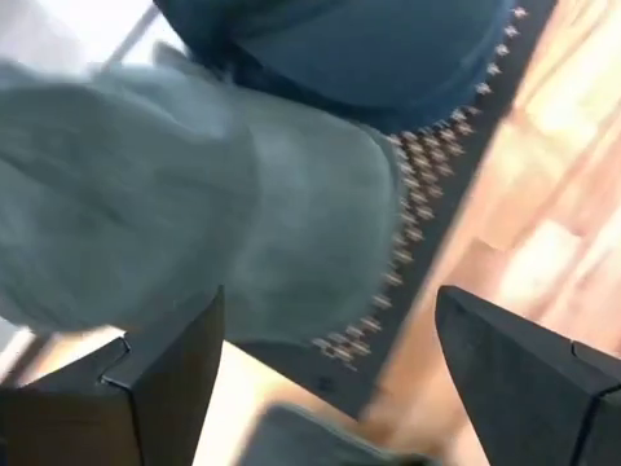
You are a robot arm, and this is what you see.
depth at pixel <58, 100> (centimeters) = 17.6
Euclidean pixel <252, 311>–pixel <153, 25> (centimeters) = 197.0
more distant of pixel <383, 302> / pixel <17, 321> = pixel <383, 302>
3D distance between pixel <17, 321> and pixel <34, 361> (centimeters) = 38.1
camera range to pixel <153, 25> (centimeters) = 181.8
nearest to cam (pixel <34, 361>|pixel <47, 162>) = pixel <47, 162>
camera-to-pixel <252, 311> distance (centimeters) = 23.3
